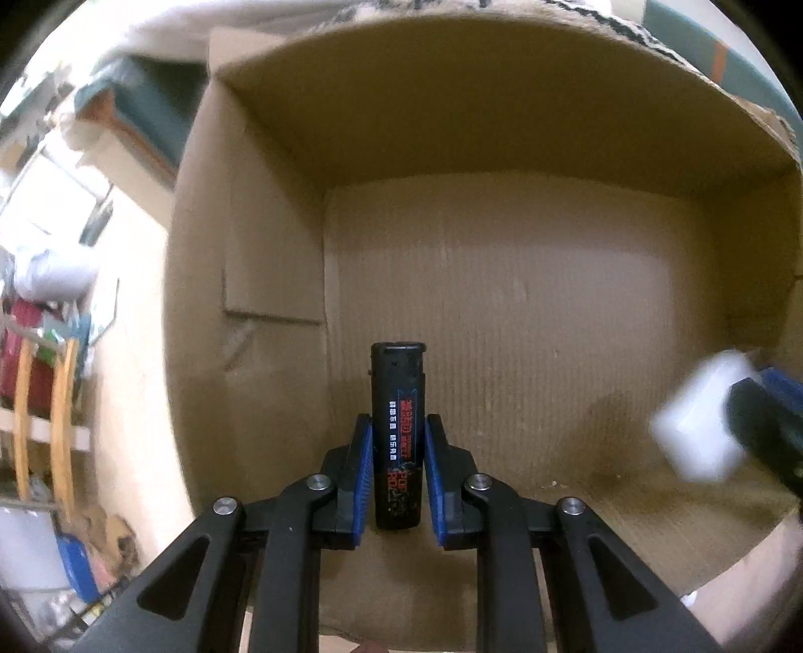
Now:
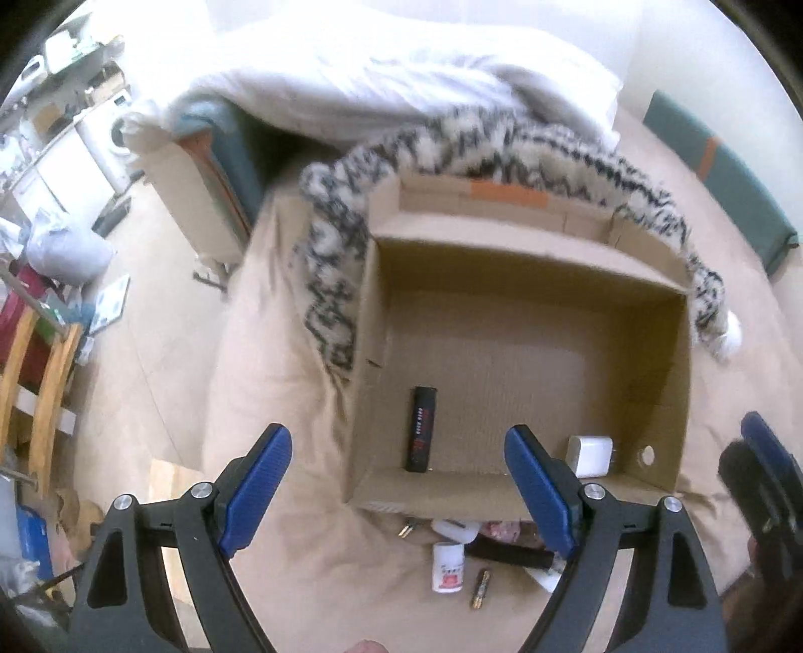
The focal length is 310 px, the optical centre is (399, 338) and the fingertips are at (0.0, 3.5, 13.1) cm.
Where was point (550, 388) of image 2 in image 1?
[625, 327]
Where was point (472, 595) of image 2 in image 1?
out of view
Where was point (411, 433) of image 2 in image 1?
[378, 445]
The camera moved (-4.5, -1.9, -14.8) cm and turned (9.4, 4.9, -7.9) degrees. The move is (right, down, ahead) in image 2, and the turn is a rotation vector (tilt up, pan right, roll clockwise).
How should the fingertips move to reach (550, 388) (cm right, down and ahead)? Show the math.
Same point in image 1: (625, 327)
Lens distortion: too large to triangulate
Estimated depth ≈ 30.0 cm
Right of the camera ≈ 16.1 cm
Down from the camera ≈ 5.3 cm
From the fingertips = (right, down, depth) - fingertips = (16.1, 5.3, 30.0) - (0.0, 3.5, 13.1) = (16.1, 1.8, 16.9) cm
Would the fingertips close on that exact spot? no
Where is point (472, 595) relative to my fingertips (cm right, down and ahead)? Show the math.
Same point in image 1: out of view, so can't triangulate
Estimated depth ≈ 22.1 cm
Right of the camera ≈ 7.2 cm
Down from the camera ≈ 25.5 cm
From the fingertips = (right, down, depth) - fingertips = (7.2, 25.5, 22.1) - (0.0, 3.5, 13.1) = (7.2, 22.0, 9.0) cm
Would the fingertips close on that exact spot? no
